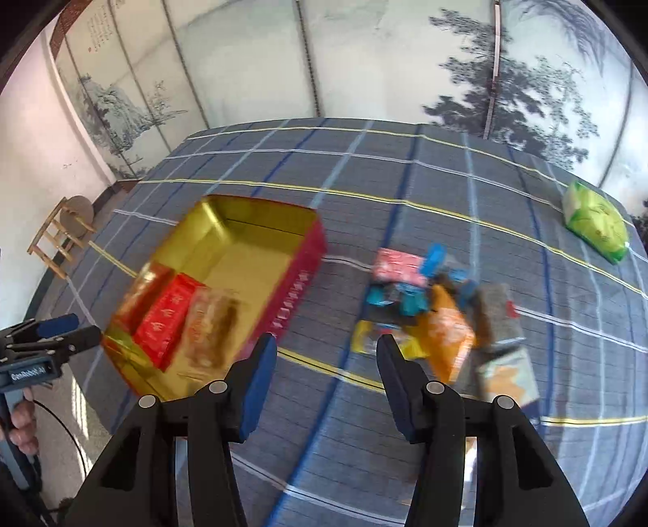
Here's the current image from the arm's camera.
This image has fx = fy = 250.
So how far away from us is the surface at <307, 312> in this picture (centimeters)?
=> 23 cm.
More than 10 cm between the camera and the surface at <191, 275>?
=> Yes
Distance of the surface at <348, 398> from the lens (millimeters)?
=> The camera is 182 mm from the surface at <348, 398>.
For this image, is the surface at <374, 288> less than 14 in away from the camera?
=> Yes
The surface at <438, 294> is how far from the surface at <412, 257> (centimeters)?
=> I get 4 cm.
